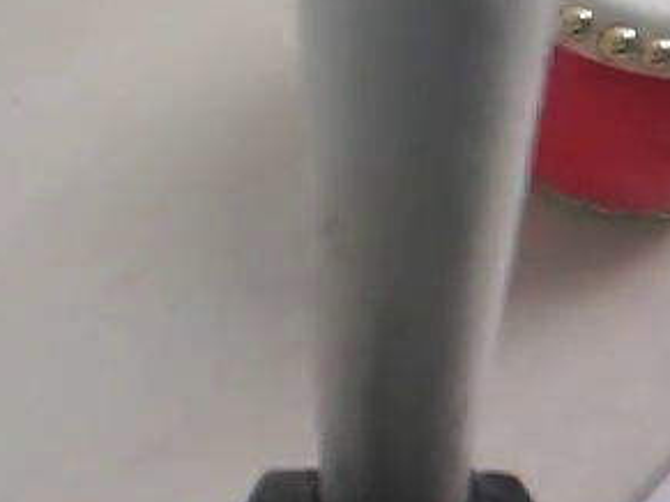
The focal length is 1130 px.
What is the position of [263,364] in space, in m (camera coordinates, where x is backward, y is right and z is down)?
(-0.387, -0.024, 0.039)

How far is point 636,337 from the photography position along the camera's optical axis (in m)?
0.381

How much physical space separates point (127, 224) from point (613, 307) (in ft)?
0.577

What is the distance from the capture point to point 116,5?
461 mm

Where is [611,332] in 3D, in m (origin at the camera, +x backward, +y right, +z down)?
(-0.382, 0.094, 0.028)

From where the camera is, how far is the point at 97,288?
0.405 m

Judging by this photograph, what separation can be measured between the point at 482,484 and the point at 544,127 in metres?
0.257

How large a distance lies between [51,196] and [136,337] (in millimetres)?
67

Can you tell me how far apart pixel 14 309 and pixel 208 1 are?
146 mm

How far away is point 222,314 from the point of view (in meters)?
0.397

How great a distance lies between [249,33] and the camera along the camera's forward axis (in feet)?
1.475

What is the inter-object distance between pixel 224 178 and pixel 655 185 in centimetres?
15.6

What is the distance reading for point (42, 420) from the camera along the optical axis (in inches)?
15.13

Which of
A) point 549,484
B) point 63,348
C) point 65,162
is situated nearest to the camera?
point 549,484

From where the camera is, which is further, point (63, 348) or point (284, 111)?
point (284, 111)

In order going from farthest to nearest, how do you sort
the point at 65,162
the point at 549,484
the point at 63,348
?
the point at 65,162, the point at 63,348, the point at 549,484

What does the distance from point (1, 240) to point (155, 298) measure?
2.46 inches

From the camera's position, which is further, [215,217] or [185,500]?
[215,217]

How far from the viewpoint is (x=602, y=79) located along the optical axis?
32.6 cm

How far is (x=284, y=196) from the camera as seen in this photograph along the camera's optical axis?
416mm

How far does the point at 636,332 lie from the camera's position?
382mm

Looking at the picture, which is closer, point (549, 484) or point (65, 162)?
point (549, 484)

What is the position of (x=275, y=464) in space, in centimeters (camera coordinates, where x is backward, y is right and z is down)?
(-37.1, -1.9, 7.0)
